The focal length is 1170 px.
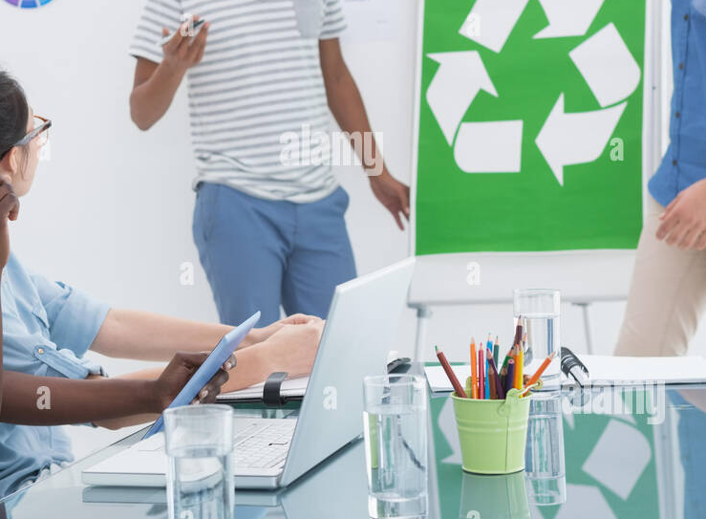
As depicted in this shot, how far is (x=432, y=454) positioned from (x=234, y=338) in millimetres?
273

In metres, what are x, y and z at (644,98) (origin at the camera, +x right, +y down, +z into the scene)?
(0.75, -0.41, 3.01)

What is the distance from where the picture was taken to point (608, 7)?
301 cm

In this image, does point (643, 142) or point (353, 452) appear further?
point (643, 142)

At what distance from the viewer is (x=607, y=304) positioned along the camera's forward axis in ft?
10.8

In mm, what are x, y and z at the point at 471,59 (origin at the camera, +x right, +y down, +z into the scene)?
(319, -537, 3120)

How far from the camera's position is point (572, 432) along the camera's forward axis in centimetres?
141

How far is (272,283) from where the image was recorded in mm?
2991

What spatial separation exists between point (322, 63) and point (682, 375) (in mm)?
1736

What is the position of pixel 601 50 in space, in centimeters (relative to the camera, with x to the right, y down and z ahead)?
(65, -54, 303)

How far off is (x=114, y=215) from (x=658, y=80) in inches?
62.5

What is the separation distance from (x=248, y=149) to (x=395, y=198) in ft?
1.46

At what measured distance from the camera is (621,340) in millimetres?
2621

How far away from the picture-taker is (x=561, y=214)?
3.09 meters

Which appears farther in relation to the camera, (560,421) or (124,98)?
(124,98)

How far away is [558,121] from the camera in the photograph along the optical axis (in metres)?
3.06

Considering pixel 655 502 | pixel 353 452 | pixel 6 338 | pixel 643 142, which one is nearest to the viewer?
pixel 655 502

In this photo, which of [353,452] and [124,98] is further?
[124,98]

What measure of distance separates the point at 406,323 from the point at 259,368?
1694mm

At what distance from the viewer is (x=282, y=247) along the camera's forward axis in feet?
9.95

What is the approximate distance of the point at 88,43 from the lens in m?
3.37

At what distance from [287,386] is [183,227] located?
1.83 m

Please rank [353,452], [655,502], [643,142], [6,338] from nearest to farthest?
[655,502] → [353,452] → [6,338] → [643,142]
